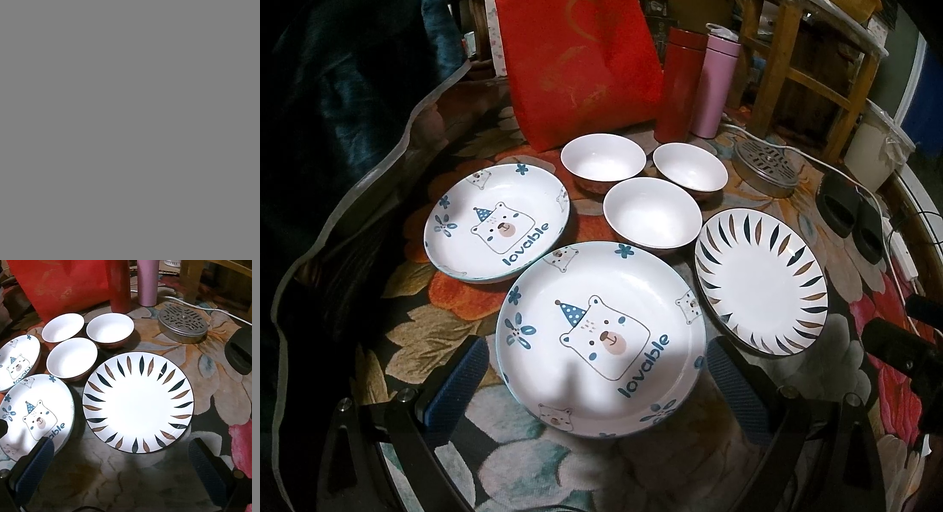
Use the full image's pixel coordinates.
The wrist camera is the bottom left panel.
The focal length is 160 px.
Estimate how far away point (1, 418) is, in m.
0.28
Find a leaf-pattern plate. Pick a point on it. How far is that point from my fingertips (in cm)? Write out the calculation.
Where the fingertips would meet: at (119, 440), depth ≈ 12.9 cm
Leaf-pattern plate: at (138, 402), depth ≈ 30.2 cm
Ahead = object depth - fingertip depth = 30.2 - 12.9 = 17.3 cm
Right of the fingertips ≈ 3.7 cm
Down from the fingertips ≈ -2.4 cm
Straight-line distance = √(ahead² + right² + down²) = √(17.3² + 3.7² + (-2.4)²) = 17.9 cm
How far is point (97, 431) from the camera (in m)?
0.26
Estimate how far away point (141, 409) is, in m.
0.29
